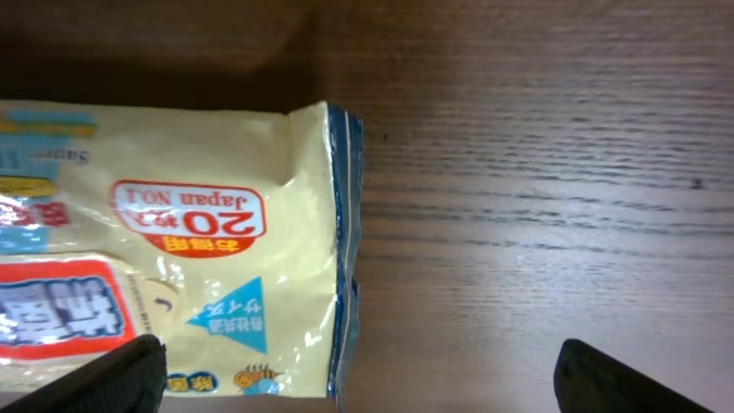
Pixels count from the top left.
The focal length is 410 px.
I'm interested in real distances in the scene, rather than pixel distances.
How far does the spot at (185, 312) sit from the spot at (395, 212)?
7.5 cm
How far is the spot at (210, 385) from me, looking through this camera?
14.2 cm
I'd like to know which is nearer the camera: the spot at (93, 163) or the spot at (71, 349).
the spot at (93, 163)
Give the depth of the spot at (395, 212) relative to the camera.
14.1 cm
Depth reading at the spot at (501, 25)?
10.9 cm
